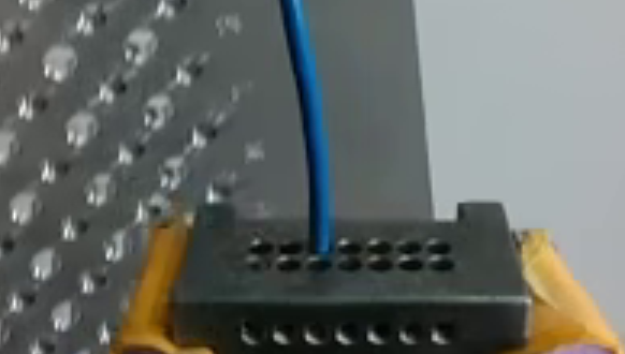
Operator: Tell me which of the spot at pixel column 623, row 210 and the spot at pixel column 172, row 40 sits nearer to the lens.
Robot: the spot at pixel column 172, row 40
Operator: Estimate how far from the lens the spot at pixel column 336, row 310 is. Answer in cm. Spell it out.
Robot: eleven centimetres
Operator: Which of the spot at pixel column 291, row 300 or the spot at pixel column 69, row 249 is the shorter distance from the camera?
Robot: the spot at pixel column 291, row 300
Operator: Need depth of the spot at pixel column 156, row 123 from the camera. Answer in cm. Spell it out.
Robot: twenty-six centimetres
